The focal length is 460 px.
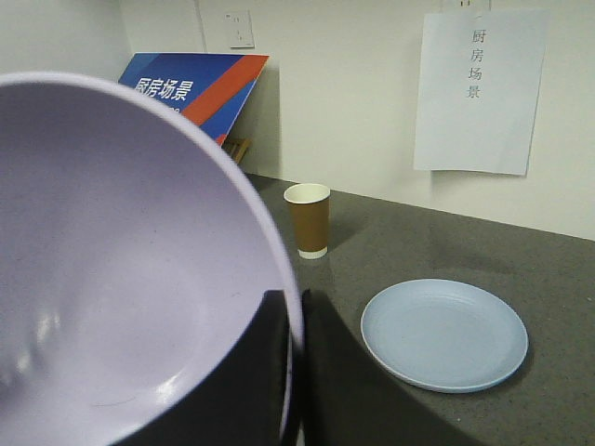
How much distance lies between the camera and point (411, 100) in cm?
95.4

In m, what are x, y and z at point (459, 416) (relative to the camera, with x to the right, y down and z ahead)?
(0.192, 0.245, 0.543)

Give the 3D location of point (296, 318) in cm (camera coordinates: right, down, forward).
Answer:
(0.0, 2.5, 10.4)

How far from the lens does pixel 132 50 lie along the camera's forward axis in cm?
144.3

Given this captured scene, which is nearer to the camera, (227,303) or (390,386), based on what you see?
(390,386)

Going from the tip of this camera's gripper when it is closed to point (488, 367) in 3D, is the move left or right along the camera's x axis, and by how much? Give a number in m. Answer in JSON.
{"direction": "right", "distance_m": 0.247}

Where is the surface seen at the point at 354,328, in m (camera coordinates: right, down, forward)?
(0.089, 0.184, 0.701)

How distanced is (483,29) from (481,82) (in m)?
0.090

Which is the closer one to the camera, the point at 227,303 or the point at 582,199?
the point at 227,303

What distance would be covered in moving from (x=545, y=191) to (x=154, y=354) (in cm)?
88.0

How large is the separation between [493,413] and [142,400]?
508 mm

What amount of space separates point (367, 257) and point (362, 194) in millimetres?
290

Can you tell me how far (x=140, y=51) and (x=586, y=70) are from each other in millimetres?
1191

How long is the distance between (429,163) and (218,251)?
83.1 centimetres

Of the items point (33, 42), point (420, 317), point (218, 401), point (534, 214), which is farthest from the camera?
point (33, 42)

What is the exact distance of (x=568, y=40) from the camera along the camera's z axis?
750 millimetres

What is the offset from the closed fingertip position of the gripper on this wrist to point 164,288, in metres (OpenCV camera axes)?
(-0.047, -0.001, 0.045)

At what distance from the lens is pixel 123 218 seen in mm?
162

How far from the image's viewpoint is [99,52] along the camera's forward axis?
4.478 feet

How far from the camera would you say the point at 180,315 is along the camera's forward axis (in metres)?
0.164

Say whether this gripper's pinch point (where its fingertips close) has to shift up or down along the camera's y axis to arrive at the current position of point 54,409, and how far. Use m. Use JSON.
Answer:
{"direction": "down", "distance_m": 0.037}

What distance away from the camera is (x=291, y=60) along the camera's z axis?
109.5 cm

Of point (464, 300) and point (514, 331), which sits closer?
point (514, 331)

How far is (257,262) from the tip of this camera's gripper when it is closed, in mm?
31

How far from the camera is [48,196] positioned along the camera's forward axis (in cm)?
15.5

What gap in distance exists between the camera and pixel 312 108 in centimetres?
111.5

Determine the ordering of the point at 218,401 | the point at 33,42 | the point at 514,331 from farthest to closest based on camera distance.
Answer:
1. the point at 33,42
2. the point at 514,331
3. the point at 218,401
